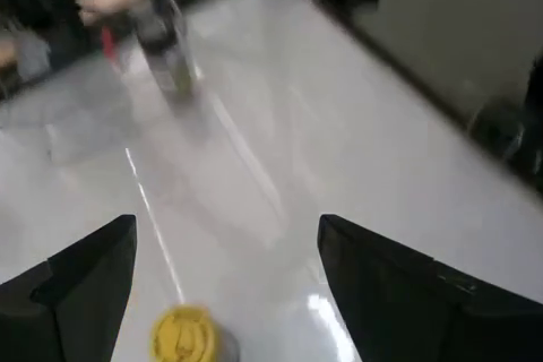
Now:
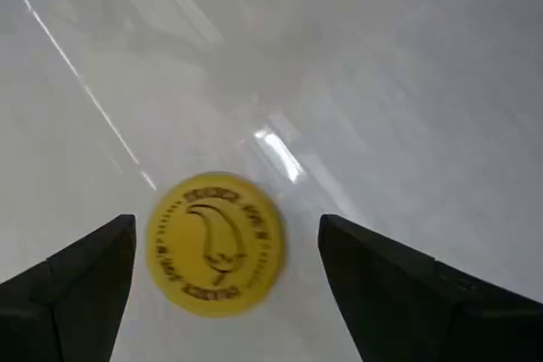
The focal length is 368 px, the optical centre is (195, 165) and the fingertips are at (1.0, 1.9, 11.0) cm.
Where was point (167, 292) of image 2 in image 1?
out of view
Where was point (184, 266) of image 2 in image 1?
[165, 351]
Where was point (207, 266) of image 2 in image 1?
[175, 352]
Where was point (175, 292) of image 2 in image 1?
out of view
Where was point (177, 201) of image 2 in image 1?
[169, 315]
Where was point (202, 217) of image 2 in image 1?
[179, 326]
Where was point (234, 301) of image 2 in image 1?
out of view
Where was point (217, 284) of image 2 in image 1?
out of view
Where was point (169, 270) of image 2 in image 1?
[156, 351]
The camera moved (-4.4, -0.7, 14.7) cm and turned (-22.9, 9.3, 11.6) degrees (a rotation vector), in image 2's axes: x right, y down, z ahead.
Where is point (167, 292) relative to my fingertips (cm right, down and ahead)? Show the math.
In image 1: out of view, so can't triangulate
Depth by eye: about 12.3 cm
Right of the camera = (x - centre x) * depth / focal length = (167 - 195) * 12.3 / 368 = -0.9 cm
Down from the camera = (y - centre y) * depth / focal length = (292 - 165) * 12.3 / 368 = 4.2 cm
From the fingertips = (right, down, depth) - fingertips = (-0.9, 4.2, 12.3) - (1.0, 1.9, 11.0) = (-1.9, 2.3, 1.3) cm
Between the fingers? no
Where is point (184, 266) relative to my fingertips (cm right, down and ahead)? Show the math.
In image 1: (165, 351)
Lens distortion: small
Without the rotation = (165, 351) rotated by (22.9, -9.3, -11.6) degrees = (131, 200)
Shift in y = 200 - 266 = -66 px
Pixels from centre = 200 - 165 = 35 px
Depth = (focal length * move down - pixels from centre * move ahead) / shift = (368 * (-0.7) - 35 * 14.7) / (-66) = (-257.6 - 514.5) / (-66) = -772.1 / (-66) = 11.7 cm
Right of the camera = (x - centre x) * depth / focal length = (184 - 195) * 11.7 / 368 = -0.3 cm
Down from the camera = (y - centre y) * depth / focal length = (266 - 165) * 11.7 / 368 = 3.2 cm
From the fingertips = (right, down, depth) - fingertips = (-0.3, 3.2, 11.7) - (1.0, 1.9, 11.0) = (-1.3, 1.3, 0.7) cm
Between the fingers? maybe
